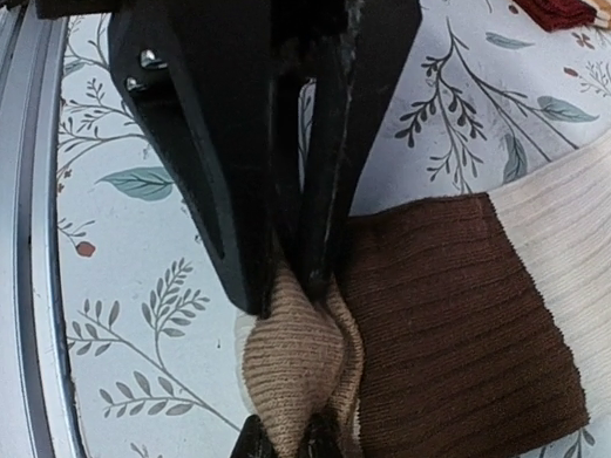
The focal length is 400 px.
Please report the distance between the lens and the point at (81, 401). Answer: Roughly 4.2 in from the viewpoint.
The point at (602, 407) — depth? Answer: Somewhere near 3.7 in.
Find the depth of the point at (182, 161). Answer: Looks like 3.9 in.
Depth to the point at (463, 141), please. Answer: The camera is 5.4 in from the point at (463, 141).
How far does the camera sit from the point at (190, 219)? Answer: 5.1 in or so.
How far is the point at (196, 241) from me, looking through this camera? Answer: Roughly 5.0 in from the viewpoint.
